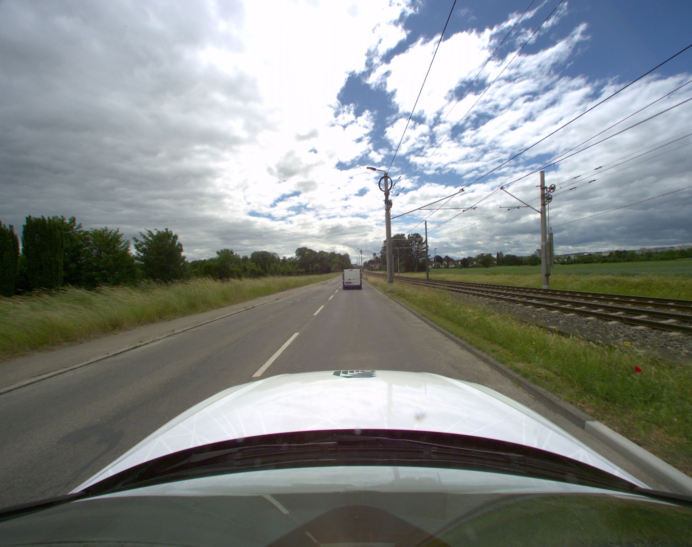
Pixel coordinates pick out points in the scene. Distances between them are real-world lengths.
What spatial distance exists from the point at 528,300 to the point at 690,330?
23.7 feet

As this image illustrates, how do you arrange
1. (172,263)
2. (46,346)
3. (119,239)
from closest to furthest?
(46,346) < (119,239) < (172,263)

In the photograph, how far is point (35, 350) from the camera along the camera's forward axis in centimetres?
579

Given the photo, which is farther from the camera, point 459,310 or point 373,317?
point 373,317

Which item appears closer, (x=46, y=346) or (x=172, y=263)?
(x=46, y=346)

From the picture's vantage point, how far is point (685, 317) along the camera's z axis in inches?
269

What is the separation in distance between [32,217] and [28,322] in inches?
380

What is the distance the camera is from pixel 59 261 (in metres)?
12.3

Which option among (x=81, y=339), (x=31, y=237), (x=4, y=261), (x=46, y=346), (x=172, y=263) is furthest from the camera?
(x=172, y=263)

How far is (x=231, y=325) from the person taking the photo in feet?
28.1

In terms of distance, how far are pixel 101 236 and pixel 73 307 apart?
9.18 meters

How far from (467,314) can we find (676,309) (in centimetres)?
756

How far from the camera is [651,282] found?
14171 mm

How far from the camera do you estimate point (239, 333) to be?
728 cm

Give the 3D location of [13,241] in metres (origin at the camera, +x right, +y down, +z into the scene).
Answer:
(-14.78, -1.32, 11.35)

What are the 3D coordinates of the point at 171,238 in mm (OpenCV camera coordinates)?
(-12283, -2230, 17759)

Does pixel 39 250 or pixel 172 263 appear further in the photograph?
pixel 172 263

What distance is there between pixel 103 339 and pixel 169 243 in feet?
40.8

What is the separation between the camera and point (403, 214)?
1878cm

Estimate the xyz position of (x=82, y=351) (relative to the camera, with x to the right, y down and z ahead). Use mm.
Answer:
(-6101, 1772, 5877)

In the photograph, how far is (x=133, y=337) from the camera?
714cm

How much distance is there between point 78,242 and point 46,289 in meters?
3.19

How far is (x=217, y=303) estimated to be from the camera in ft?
44.0
